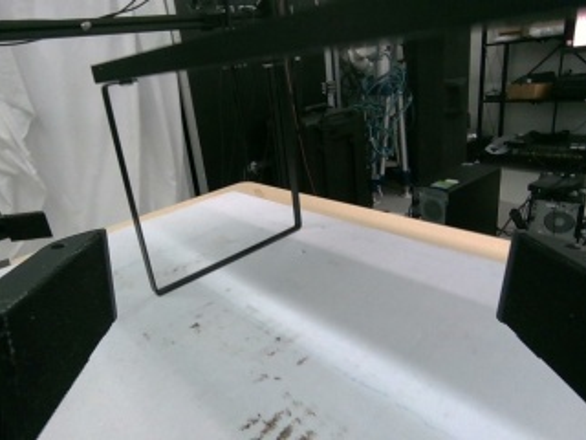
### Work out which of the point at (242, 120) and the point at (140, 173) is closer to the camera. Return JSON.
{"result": "point at (140, 173)"}

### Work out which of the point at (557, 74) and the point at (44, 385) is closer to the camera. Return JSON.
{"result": "point at (44, 385)"}

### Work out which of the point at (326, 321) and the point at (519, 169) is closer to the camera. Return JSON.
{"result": "point at (326, 321)"}

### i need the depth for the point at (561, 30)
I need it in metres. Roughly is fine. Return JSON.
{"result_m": 2.4}

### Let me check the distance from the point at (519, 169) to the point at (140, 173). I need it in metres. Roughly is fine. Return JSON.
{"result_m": 2.4}

